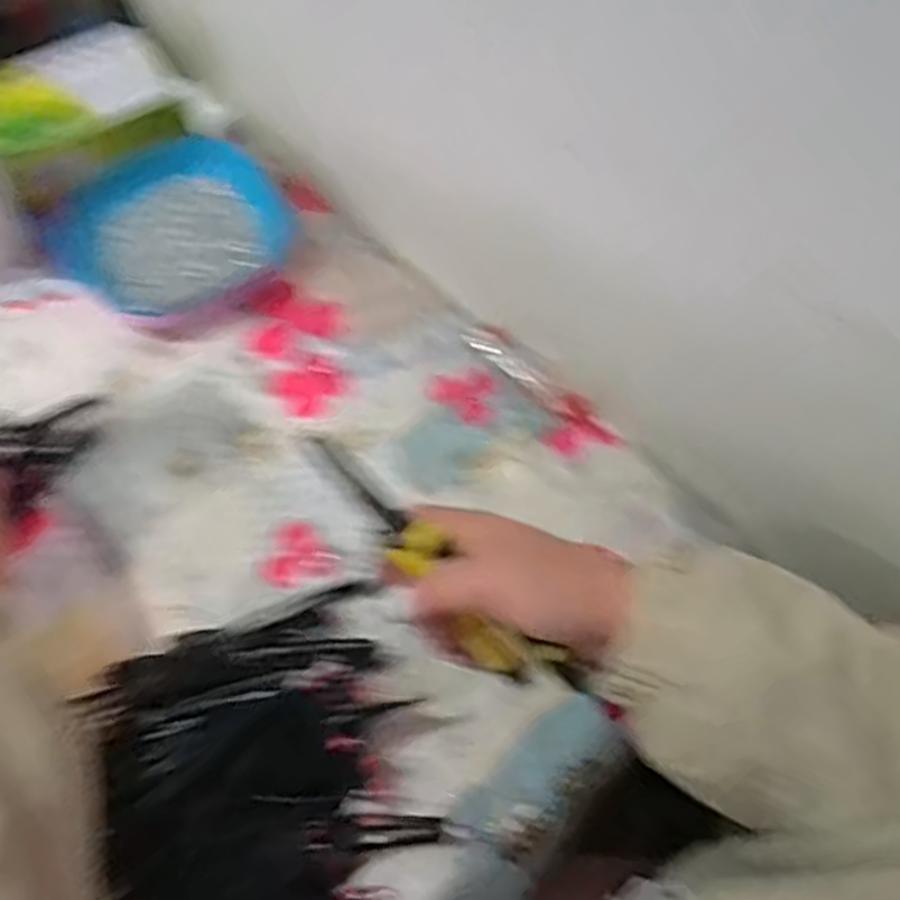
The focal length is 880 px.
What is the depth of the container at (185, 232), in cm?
61.2
